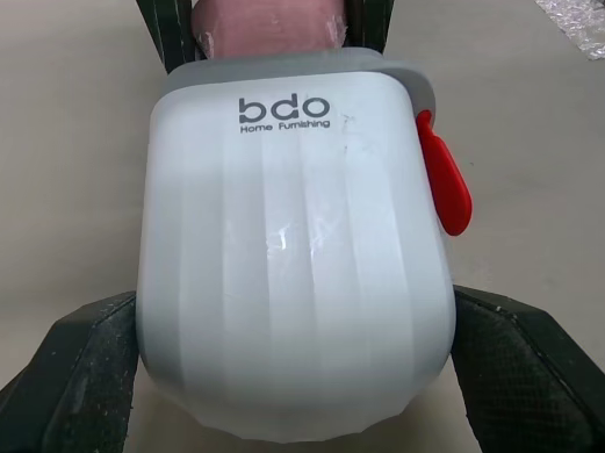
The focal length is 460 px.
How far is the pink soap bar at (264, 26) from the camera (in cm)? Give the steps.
Physical size ≈ 4.2 cm
Opposite edges: (193, 26), (345, 26)
Apparent size = 345 − 193 = 152 px
Depth = focal length × physical size ÷ apparent size = 460 × 4.2 ÷ 152 = 12.7 cm
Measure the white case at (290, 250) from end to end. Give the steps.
Physical size ≈ 7.2 cm
Opposite edges: (276, 78), (306, 439)
Apparent size = √((306 − 276)² + (439 − 78)²) = 362 px
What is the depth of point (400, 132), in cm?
9.3
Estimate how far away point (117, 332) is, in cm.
8.1
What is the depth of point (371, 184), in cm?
8.5
